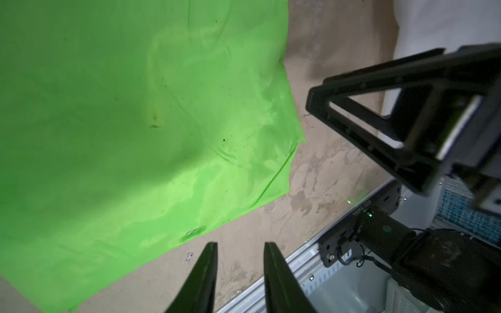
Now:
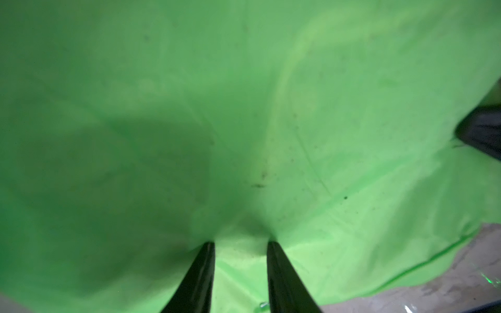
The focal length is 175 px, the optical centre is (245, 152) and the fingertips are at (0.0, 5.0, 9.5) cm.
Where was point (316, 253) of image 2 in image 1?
[217, 182]
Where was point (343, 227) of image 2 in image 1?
[230, 161]
